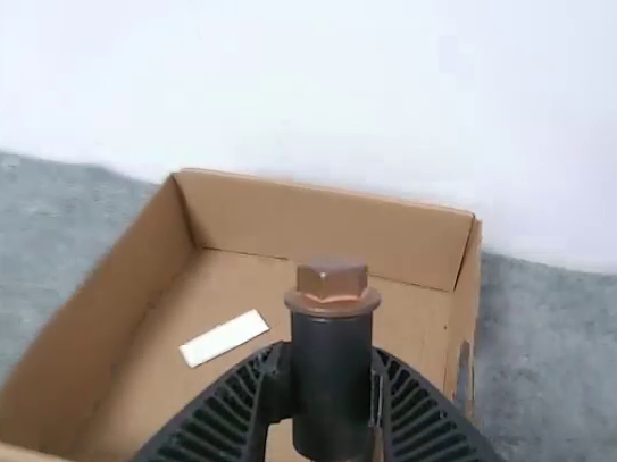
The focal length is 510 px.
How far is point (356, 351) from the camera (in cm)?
11.3
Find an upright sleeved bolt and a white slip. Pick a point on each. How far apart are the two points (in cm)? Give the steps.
Upright sleeved bolt: pixel (331, 329), depth: about 10.8 cm
White slip: pixel (224, 336), depth: about 30.8 cm
Difference in the image plane: about 7.9 cm
Depth difference = 30.8 - 10.8 = 20.0 cm
Straight-line distance = sqrt(difference in the image plane^2 + depth difference^2) = sqrt(7.9^2 + 20.0^2) = 21.5 cm
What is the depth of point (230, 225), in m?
0.333
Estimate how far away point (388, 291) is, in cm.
34.0
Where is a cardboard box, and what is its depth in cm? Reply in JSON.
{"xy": [326, 221], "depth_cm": 31.5}
